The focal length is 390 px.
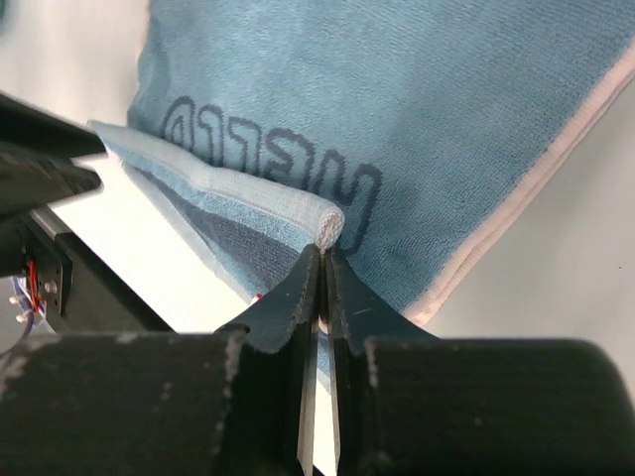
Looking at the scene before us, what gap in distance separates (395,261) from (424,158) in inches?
2.02

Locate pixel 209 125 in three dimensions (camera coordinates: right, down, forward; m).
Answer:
(-0.067, -0.053, 0.255)

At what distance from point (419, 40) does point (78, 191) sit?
0.617 ft

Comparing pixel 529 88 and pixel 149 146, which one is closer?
pixel 529 88

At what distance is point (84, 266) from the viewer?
1.246 ft

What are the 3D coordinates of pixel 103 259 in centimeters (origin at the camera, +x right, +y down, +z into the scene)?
(-19.8, 5.1, 36.6)

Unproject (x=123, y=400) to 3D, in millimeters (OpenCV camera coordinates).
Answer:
(-20, 21, 40)

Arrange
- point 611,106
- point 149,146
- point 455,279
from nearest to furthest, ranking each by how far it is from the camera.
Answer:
point 611,106
point 455,279
point 149,146

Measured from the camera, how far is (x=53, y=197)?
0.673ft

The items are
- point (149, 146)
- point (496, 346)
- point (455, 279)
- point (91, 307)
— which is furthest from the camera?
point (91, 307)

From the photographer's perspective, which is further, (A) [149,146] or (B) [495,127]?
(A) [149,146]

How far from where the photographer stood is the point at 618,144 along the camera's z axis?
0.144 metres

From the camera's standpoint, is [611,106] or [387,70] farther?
[387,70]

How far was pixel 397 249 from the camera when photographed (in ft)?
0.623

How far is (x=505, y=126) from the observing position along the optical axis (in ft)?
0.524

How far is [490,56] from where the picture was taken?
0.161 meters

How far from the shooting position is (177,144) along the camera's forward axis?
0.272 m

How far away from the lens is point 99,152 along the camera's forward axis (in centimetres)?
23.2

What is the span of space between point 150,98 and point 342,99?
6.38 inches

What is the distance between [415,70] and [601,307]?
0.127 meters

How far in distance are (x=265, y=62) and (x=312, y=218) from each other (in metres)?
0.103

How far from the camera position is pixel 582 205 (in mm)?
151

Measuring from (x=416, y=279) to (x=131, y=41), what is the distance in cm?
28.7
